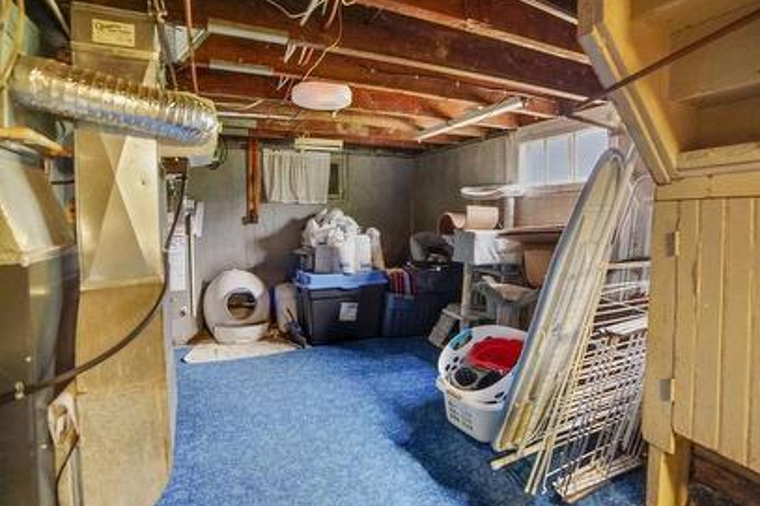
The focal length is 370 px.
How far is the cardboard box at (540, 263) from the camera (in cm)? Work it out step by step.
Endpoints: (537, 244), (537, 287)
Actual size ≈ 35.0 cm
Size in the image = 287 − 244 = 43 px
Distance = focal length × actual size ÷ size in the image = 370 × 35.0 ÷ 43 = 301.2 cm
